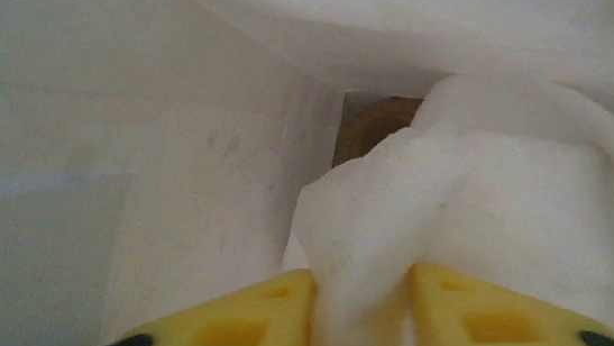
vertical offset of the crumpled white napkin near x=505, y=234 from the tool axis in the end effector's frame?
Up by 0.014m.

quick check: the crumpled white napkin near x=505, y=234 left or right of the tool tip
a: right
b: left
a: right

